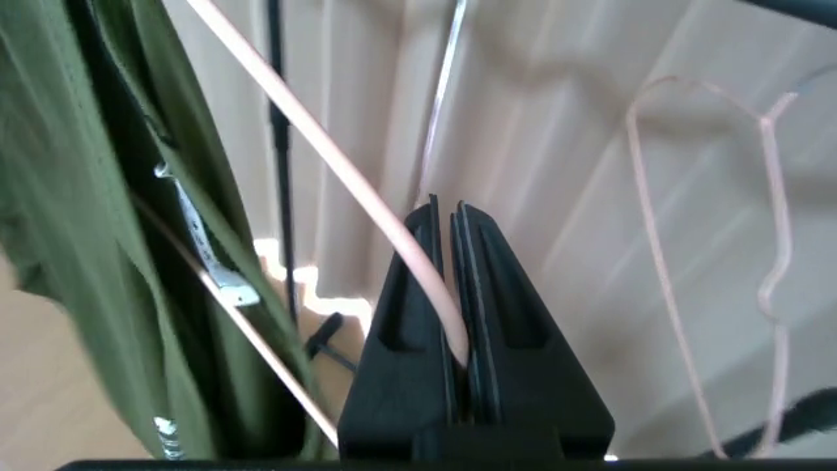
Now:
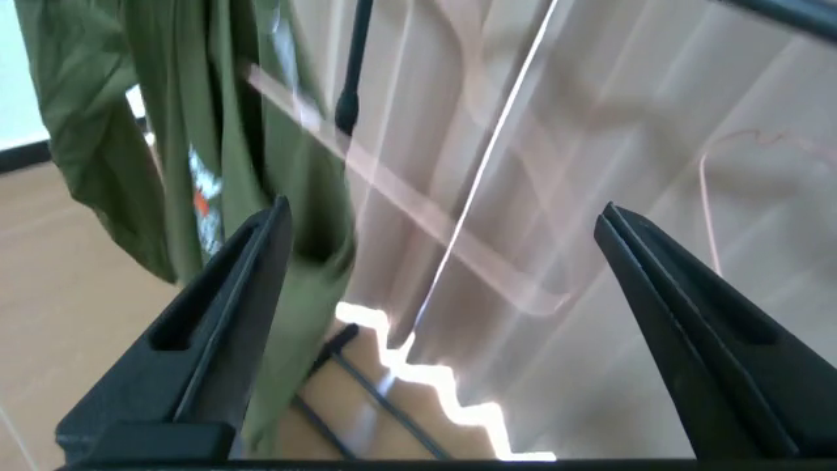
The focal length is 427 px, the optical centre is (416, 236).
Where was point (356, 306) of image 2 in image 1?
[336, 299]
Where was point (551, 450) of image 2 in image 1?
hidden
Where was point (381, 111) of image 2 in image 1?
[320, 100]
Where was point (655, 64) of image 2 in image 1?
[577, 18]
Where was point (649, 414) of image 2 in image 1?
[625, 356]
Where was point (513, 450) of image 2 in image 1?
hidden
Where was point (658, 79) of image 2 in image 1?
[582, 32]
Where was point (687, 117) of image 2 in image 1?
[615, 67]
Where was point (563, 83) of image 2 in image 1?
[492, 48]
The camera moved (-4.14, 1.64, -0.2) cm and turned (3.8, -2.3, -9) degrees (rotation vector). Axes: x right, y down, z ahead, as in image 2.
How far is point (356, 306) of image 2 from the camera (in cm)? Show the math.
Match in image 1: (336, 299)
Lens distortion: small
Without the rotation = (336, 299) rotated by (-3.8, 2.3, 9) degrees = (342, 316)
Shift in x = 342 - 356 = -14 px
Pixels from centre = 342 - 416 = -74 px
Depth = (focal length * move right - pixels from centre * move ahead) / shift = (427 * (-4.14) - (-74) * (-0.2)) / (-14) = (-1767.78 - 14.8) / (-14) = -1782.58 / (-14) = 127.3 cm
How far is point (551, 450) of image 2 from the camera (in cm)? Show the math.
Match in image 1: hidden, so can't triangulate
Depth ~ 104.3 cm
